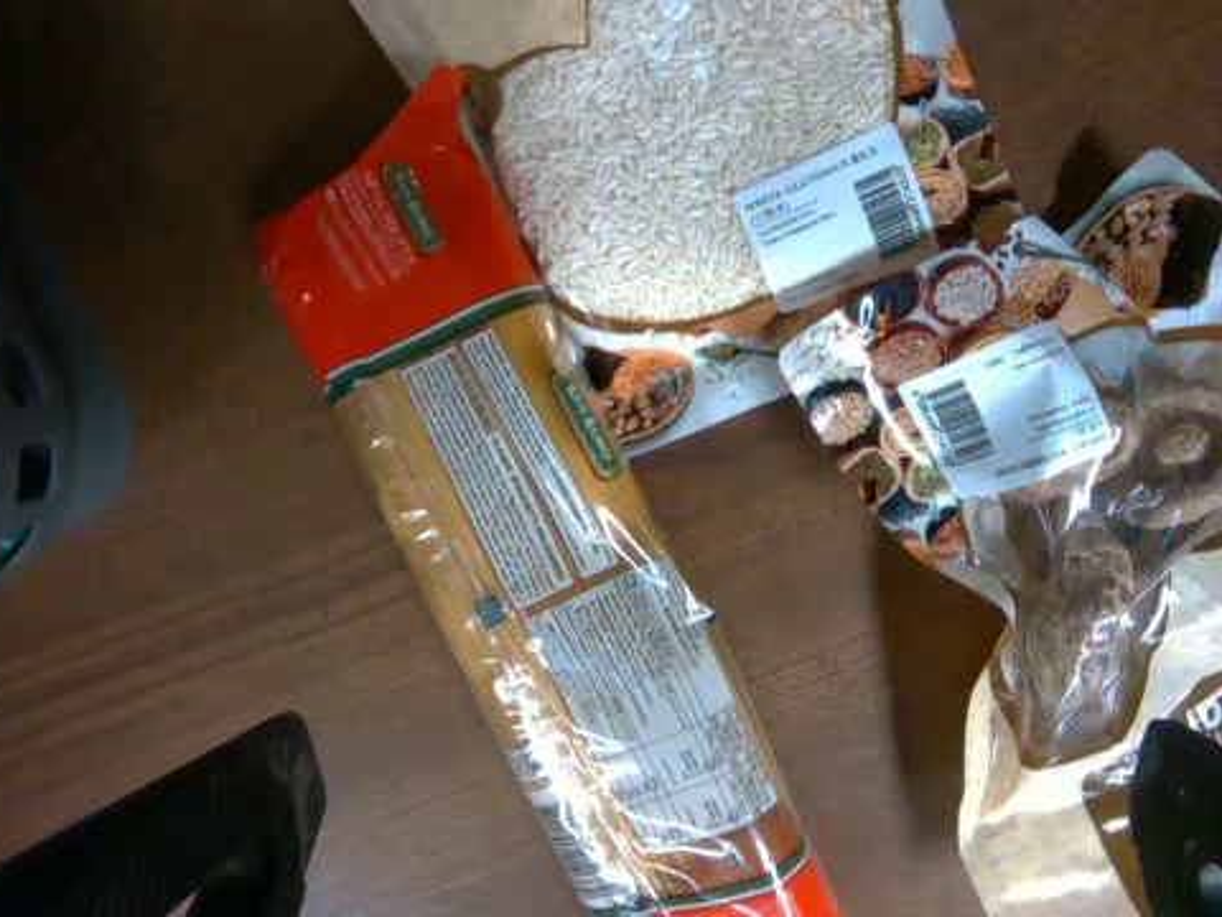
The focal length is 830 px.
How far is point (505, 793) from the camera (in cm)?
29.1
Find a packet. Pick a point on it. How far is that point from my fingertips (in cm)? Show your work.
Where the fingertips would meet: at (726, 759), depth ~ 9.5 cm
Packet: at (579, 632), depth ~ 23.6 cm
Ahead = object depth - fingertip depth = 23.6 - 9.5 = 14.1 cm
Right of the fingertips ~ -4.2 cm
Down from the fingertips ~ 1.6 cm
Total distance = sqrt(ahead**2 + right**2 + down**2) = sqrt(14.1**2 + (-4.2)**2 + 1.6**2) = 14.8 cm
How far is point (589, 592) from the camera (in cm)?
23.5
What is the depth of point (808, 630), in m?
0.280
